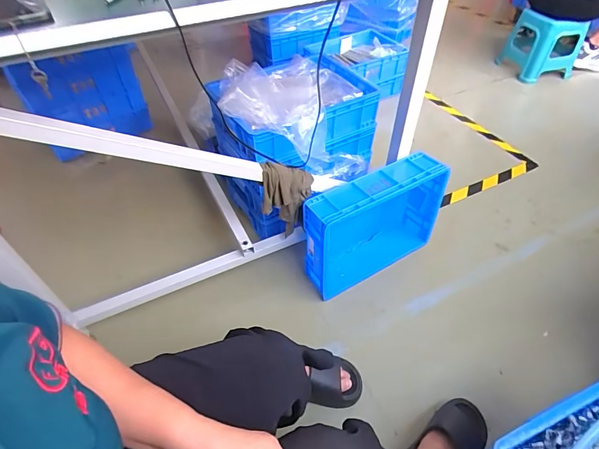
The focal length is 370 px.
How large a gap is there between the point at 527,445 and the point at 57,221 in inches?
52.99

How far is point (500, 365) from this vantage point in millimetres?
910

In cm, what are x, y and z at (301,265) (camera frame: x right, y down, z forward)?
(0.6, 13.1, 116.6)

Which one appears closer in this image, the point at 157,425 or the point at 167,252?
the point at 157,425

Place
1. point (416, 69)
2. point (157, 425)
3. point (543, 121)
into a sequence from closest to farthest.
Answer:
point (157, 425)
point (416, 69)
point (543, 121)

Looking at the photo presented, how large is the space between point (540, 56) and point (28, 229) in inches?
87.13

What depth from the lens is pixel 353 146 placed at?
1.10m

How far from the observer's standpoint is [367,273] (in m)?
1.14

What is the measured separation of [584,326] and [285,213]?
0.88 metres

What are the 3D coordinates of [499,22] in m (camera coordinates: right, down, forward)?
(1.250, -1.264, 2.370)

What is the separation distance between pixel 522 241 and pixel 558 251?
13.3 cm

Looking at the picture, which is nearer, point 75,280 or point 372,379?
point 372,379

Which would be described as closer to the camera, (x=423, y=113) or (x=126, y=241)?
(x=126, y=241)

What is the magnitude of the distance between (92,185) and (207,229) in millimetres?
416

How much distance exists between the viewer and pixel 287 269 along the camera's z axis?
115.7 cm

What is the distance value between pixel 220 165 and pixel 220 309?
0.44m

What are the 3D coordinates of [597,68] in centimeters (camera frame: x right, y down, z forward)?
(150.4, -78.6, 191.3)

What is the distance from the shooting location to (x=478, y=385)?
2.885 feet

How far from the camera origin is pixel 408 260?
3.748ft

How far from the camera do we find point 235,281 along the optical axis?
42.56 inches

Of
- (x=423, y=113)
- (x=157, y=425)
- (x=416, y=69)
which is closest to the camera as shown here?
(x=157, y=425)

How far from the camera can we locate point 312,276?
3.465 ft

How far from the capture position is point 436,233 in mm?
1204
